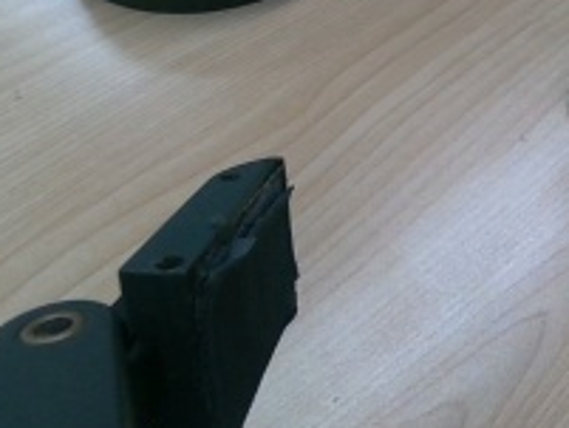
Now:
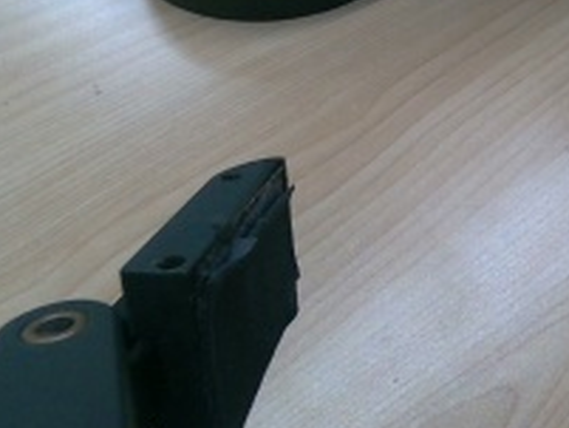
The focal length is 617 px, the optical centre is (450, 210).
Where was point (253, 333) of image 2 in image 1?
on the gripper
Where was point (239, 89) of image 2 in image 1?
[171, 88]
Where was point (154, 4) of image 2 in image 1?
out of view
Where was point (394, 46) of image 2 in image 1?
[338, 34]
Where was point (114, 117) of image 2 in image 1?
[36, 124]
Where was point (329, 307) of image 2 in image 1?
hidden
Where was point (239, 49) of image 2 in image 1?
[171, 44]
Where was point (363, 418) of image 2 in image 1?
out of view
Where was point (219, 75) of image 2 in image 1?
[149, 73]
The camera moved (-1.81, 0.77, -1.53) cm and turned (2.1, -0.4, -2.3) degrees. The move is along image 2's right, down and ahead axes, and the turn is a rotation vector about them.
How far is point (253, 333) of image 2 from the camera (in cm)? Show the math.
Match in image 1: it moves with the camera, so can't triangulate
Estimated depth ≈ 8.8 cm
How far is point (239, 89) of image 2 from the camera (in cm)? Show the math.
Match in image 1: (171, 88)
Lens distortion: small
With the camera's turn undone = (171, 88) rotated by (-2.1, 0.4, 2.3) degrees = (183, 101)
Shift in x = 183 − 239 = -56 px
Pixels from centre = 183 − 450 = -267 px
Depth = (focal length × move right − pixels from centre × move ahead) / shift = (617 × (-1.81) − (-267) × (-1.53)) / (-56) = (-1116.77 − 408.51) / (-56) = -1525.28 / (-56) = 27.2 cm
